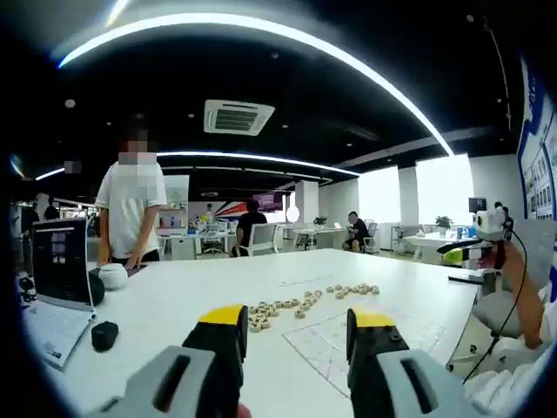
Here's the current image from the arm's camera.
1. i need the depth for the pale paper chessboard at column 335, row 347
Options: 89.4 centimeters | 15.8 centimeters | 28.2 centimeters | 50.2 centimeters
28.2 centimeters
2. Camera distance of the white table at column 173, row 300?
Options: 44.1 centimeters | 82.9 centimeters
44.1 centimeters
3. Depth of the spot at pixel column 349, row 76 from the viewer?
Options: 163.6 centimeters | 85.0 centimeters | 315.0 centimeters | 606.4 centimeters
163.6 centimeters
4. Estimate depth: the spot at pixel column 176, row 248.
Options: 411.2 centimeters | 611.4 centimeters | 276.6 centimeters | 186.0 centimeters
276.6 centimeters
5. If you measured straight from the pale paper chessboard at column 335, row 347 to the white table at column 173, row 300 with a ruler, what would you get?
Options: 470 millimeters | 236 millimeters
470 millimeters
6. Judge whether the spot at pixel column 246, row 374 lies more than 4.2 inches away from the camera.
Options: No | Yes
Yes
